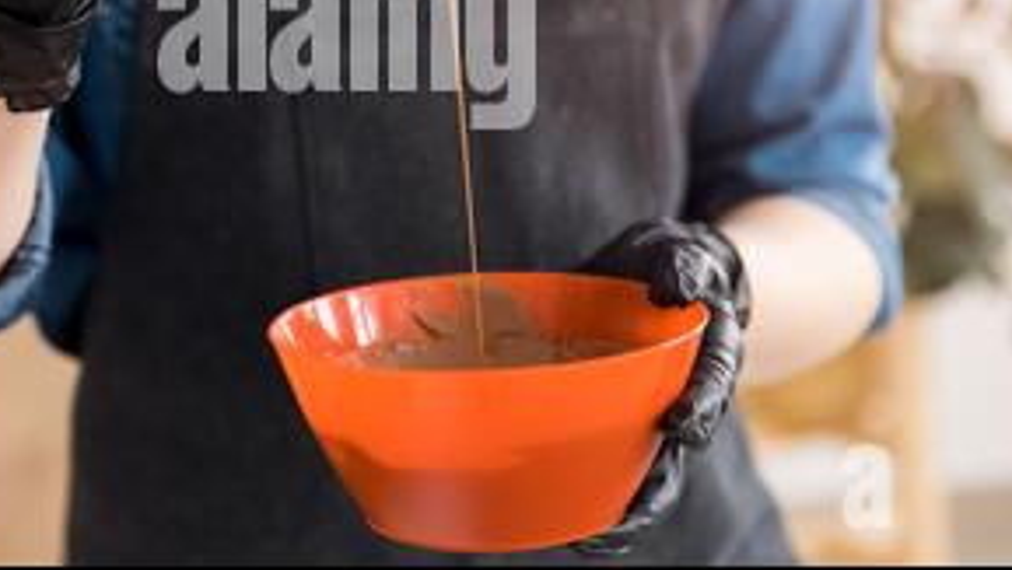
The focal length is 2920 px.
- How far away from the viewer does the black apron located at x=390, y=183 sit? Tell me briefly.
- Close to 131.0 cm.
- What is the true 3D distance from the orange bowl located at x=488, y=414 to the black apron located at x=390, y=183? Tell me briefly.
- About 28.7 cm, straight-line.
